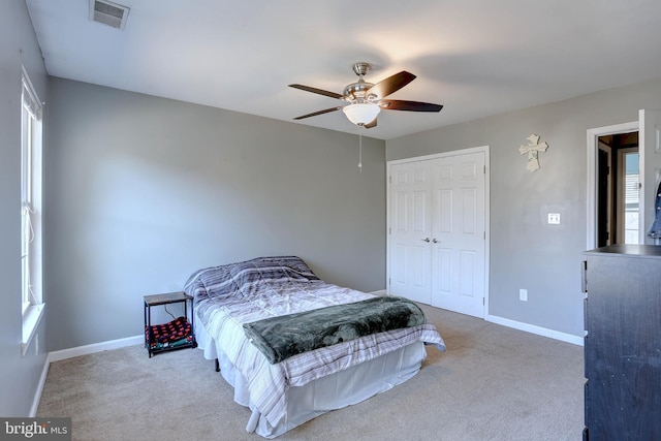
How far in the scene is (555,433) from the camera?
203cm

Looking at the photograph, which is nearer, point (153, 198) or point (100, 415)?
point (100, 415)

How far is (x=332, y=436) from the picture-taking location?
2020 millimetres

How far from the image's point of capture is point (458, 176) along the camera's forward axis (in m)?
4.39

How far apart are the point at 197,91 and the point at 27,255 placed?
1887mm

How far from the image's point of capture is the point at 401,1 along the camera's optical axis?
6.18ft

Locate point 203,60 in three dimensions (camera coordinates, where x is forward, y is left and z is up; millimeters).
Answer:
(2615, 950, 1203)

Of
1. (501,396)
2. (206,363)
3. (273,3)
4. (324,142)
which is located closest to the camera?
(273,3)

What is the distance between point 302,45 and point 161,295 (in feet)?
8.38

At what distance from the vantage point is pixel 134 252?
330cm

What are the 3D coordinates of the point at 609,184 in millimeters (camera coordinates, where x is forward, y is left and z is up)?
(4391, -3523, 456)

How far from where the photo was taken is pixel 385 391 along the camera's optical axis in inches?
98.4

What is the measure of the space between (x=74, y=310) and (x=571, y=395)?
3.99m

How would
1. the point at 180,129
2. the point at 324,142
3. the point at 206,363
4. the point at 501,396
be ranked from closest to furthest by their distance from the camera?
the point at 501,396
the point at 206,363
the point at 180,129
the point at 324,142

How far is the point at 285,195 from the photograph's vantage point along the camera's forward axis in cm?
427

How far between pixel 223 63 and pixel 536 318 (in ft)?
12.8

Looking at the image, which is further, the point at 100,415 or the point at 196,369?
the point at 196,369

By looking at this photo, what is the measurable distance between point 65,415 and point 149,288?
4.37ft

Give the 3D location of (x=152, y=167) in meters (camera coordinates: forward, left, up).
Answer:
(3.38, 1.73, 0.51)

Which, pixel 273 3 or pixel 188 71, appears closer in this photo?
pixel 273 3

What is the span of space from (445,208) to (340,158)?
5.08 feet

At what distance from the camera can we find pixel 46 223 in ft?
9.46

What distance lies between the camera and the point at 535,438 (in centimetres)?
199
